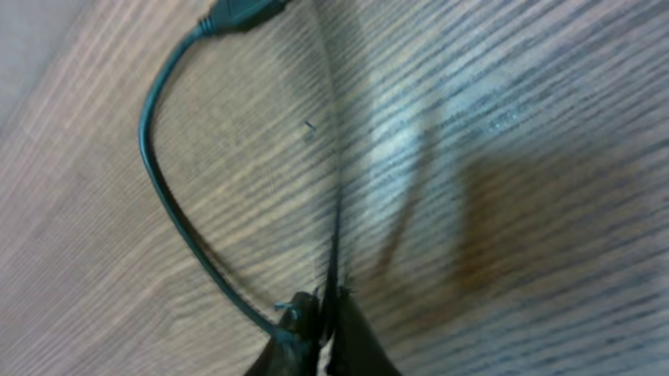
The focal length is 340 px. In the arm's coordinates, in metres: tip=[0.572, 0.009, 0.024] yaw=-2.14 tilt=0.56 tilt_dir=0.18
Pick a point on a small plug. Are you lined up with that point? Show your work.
Small plug: at (235, 16)
Going straight down, the gripper lands at: (363, 281)
Offset right in the image ≈ -0.057 m
Offset up in the image ≈ 0.105 m
Image right, in the arm's axes = (cos(yaw), sin(yaw)) = (cos(-2.14), sin(-2.14)) = (-0.539, -0.842)
Image up, in the arm's axes = (-sin(yaw), cos(yaw)) = (0.842, -0.539)
Move = offset right × image right + offset up × image up = -0.057 × (-0.539, -0.842) + 0.105 × (0.842, -0.539) = (0.119, -0.009) m
Target = tip + move = (0.572, 0.009) + (0.119, -0.009) = (0.691, 0.000) m
Length of the move = √(0.119² + (-0.009)²) = 0.119 m
Lined up (within 0.02 m)? 0.119 ≥ 0.02, so no
